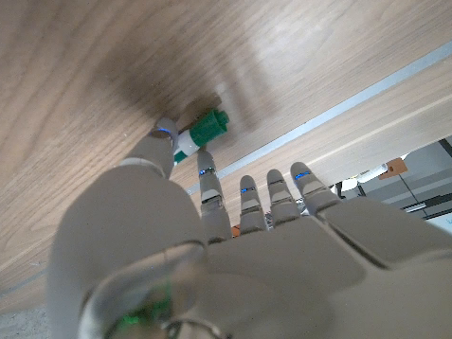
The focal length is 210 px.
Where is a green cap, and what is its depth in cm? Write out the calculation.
Location: (208, 129)
Edge pixels: (194, 142), (226, 115)
Span in pixels = sqrt((226 - 194)^2 + (142 - 115)^2) = 42 px
Actual span: about 2.8 cm
Depth = focal length * actual span / span in pixels = 210 * 2.8 / 42 = 14.0 cm
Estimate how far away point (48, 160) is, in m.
0.154
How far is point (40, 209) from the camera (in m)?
0.209
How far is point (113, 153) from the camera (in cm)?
16.6
